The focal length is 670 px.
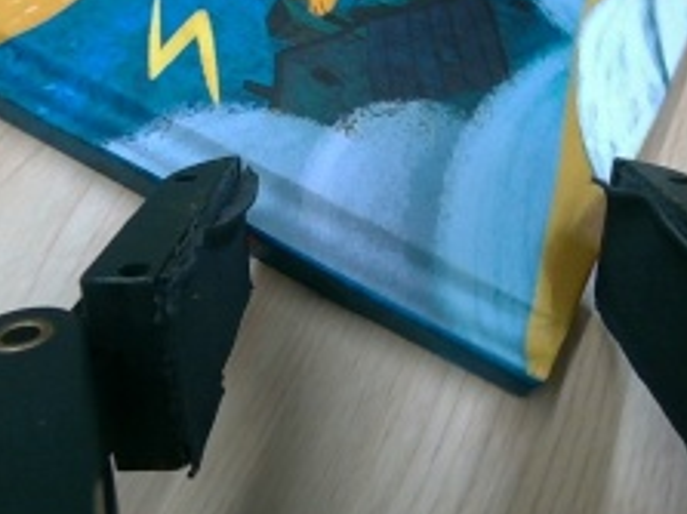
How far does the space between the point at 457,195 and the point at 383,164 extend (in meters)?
0.013

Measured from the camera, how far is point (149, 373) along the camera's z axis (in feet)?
0.227

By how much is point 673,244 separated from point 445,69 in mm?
52

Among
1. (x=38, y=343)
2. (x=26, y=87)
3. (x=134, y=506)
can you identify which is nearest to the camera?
(x=38, y=343)

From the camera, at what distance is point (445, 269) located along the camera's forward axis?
10.1cm

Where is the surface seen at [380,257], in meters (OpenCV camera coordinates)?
(0.006, 0.000, 0.104)

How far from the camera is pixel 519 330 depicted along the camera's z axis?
0.103 m

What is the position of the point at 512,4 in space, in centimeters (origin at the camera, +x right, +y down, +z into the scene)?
(3.2, -4.7, 12.1)

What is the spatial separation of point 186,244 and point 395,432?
0.046 meters

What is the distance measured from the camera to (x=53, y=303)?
10.9cm

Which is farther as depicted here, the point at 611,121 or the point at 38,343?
the point at 611,121

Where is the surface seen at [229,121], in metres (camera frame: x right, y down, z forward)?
(-0.018, -0.022, 0.109)

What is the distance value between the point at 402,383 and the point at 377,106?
45 mm

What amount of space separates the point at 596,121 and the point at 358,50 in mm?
42

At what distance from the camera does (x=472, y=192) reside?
10.4cm

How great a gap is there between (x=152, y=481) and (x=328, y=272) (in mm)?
39

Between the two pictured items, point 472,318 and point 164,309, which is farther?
point 472,318

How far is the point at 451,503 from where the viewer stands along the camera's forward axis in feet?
0.320

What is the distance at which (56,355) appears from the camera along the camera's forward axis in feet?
0.207

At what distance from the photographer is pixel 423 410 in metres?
0.103

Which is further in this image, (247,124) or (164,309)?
(247,124)

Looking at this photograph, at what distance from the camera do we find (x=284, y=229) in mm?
101

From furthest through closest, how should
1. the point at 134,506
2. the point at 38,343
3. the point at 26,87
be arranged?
the point at 26,87 → the point at 134,506 → the point at 38,343
